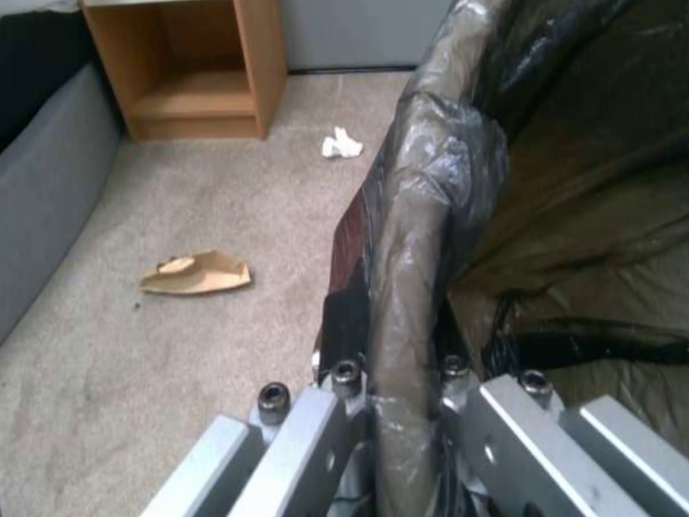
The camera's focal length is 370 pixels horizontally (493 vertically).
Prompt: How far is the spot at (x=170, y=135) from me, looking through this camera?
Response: 40 inches

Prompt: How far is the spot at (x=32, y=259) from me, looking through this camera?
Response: 28 inches

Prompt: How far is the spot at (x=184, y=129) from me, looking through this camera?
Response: 40 inches

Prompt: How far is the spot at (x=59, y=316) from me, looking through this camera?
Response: 27 inches

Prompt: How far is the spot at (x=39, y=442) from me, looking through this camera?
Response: 22 inches

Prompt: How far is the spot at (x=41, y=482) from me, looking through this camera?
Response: 21 inches

